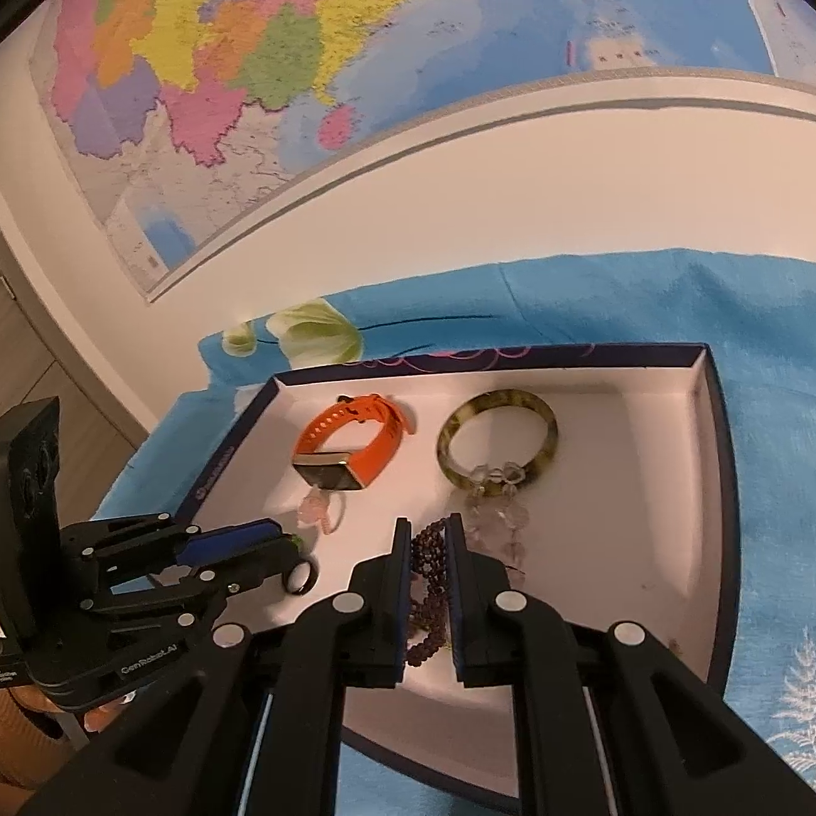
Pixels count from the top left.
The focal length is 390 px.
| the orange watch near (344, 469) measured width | 6.4 centimetres |
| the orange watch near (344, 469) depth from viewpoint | 19.3 centimetres |
